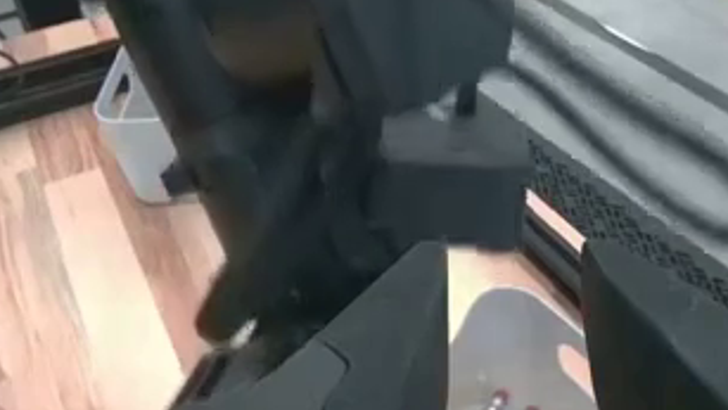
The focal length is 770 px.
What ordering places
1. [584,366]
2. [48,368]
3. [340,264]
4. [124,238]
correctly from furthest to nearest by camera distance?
[124,238] > [48,368] > [584,366] > [340,264]

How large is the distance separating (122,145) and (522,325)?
1.044ft

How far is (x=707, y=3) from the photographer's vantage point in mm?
2573

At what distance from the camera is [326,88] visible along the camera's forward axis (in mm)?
204

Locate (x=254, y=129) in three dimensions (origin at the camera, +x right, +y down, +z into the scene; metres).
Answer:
(-0.032, -0.023, 0.238)

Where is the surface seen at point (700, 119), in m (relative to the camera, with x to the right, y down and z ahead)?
(0.938, -0.236, 2.052)

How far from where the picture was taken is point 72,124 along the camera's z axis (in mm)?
694

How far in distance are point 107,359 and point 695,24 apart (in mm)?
2463

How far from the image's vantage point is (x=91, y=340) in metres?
0.502

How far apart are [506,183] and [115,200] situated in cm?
43.1

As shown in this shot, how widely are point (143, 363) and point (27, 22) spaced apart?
74.4 cm

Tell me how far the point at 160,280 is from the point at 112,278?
0.110 ft

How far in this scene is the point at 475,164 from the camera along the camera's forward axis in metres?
0.241

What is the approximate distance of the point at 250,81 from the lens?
0.745 feet

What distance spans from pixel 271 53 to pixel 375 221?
0.227ft

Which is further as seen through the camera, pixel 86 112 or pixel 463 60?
pixel 86 112

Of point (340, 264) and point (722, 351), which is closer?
point (722, 351)

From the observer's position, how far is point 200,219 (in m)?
0.582

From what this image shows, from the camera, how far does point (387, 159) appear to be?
9.51 inches

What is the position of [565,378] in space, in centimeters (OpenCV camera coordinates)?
(10.5, 8.9, 40.0)

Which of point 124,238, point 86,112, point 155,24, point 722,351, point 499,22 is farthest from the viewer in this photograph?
point 86,112

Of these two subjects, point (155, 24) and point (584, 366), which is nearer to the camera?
point (155, 24)

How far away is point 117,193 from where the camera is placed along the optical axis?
61.3 cm
